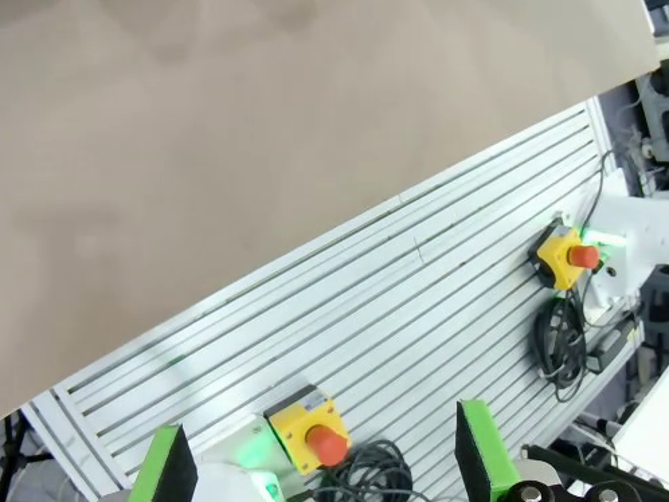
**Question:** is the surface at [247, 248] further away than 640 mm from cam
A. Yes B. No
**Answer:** B

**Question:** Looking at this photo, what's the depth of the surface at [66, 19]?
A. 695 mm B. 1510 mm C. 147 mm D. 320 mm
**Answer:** D

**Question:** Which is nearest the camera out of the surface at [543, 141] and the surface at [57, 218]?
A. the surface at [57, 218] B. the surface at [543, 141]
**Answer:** A

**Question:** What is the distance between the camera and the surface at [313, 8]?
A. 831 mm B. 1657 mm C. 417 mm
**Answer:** C

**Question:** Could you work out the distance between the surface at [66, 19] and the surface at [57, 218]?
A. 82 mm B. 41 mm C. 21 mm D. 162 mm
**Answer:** D

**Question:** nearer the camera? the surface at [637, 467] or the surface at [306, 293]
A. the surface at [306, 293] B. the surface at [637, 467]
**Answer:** A

